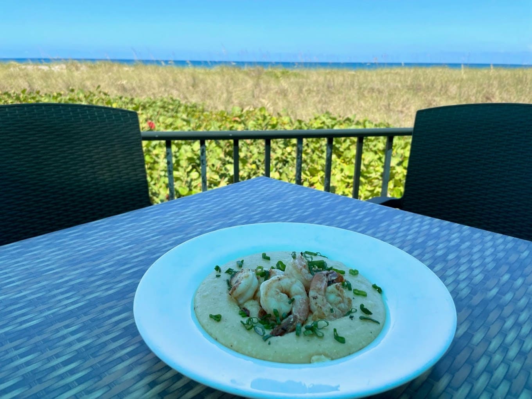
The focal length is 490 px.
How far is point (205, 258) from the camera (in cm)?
52.7
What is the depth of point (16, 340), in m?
0.462
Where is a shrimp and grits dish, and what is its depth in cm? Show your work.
Pixel: (290, 307)
Opposite edges: (194, 300), (384, 313)
Span in the image = √((384 - 194)² + (313 - 300)²) = 190 px
Physical span ≈ 17.9 cm
Depth = focal length · physical span / span in the image = 490 · 17.9 / 190 = 46.2 cm
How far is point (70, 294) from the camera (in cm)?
50.6
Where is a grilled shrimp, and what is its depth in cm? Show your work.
Pixel: (284, 301)
Opposite edges: (275, 276), (295, 329)
Span in the image = √((295 - 275)² + (329 - 276)²) = 57 px
Physical span ≈ 5.2 cm
Depth = focal length · physical span / span in the image = 490 · 5.2 / 57 = 44.7 cm
